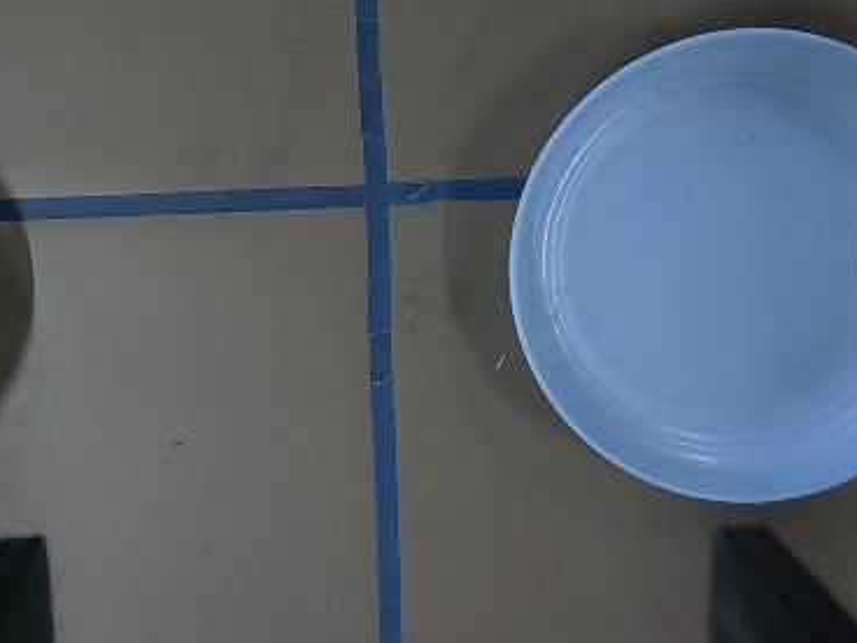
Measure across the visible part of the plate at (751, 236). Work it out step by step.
Physical size ≈ 20.1 cm
Edges: (751, 31), (751, 502)
Apparent size = 502 - 31 = 471 px
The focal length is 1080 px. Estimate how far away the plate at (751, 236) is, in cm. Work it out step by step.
Distance from the camera = focal length * physical size / apparent size = 1080 * 20.1 / 471 = 46.1 cm
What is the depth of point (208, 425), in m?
0.49
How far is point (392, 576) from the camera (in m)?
0.49
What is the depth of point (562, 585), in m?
0.49
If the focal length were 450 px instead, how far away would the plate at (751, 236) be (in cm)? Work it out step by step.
Distance from the camera = focal length * physical size / apparent size = 450 * 20.1 / 471 = 19.2 cm
